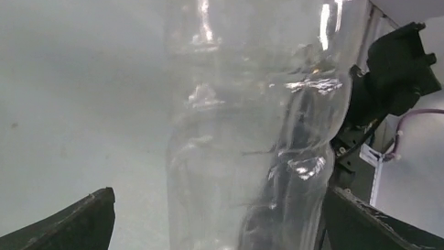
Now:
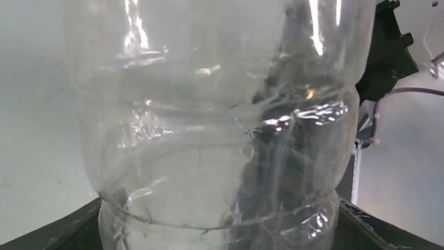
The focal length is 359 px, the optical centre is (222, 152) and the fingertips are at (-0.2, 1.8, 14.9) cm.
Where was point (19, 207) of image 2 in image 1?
[72, 174]
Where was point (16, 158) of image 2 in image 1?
[73, 133]
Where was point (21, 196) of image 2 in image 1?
[75, 165]
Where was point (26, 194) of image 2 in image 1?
[78, 164]
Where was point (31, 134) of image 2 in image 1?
[88, 114]
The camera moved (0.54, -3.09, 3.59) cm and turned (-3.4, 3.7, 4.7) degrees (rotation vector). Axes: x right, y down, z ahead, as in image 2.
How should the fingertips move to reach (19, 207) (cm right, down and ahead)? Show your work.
Match in image 1: (72, 174)
Lens distortion: small
With the camera's turn undone = (72, 174) rotated by (3.4, -3.7, -4.7) degrees = (46, 167)
Shift in y = 167 - 207 = -40 px
Pixels from centre = 167 - 152 = 15 px
Depth = (focal length * move down - pixels from centre * move ahead) / shift = (359 * (-3.09) - 15 * 3.59) / (-40) = (-1109.31 - 53.85) / (-40) = -1163.16 / (-40) = 29.1 cm
Right of the camera ~ -16.7 cm
Down from the camera ~ 4.5 cm
Offset = (right, down, depth) - fingertips = (-16.7, 4.5, 29.1) - (-0.2, 1.8, 14.9) = (-16.5, 2.7, 14.2) cm
If I closed now, would that point be between the fingertips? no
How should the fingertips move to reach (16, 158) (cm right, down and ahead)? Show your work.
Match in image 1: (73, 133)
Lens distortion: small
With the camera's turn undone = (73, 133) rotated by (3.4, -3.7, -4.7) degrees = (42, 124)
Shift in y = 124 - 158 = -34 px
Pixels from centre = 124 - 152 = -28 px
Depth = (focal length * move down - pixels from centre * move ahead) / shift = (359 * (-3.09) - (-28) * 3.59) / (-34) = (-1109.31 - (-100.52)) / (-34) = -1008.79 / (-34) = 29.7 cm
Right of the camera ~ -17.3 cm
Down from the camera ~ 0.6 cm
Offset = (right, down, depth) - fingertips = (-17.3, 0.6, 29.7) - (-0.2, 1.8, 14.9) = (-17.1, -1.2, 14.8) cm
If I closed now, would that point be between the fingertips? no
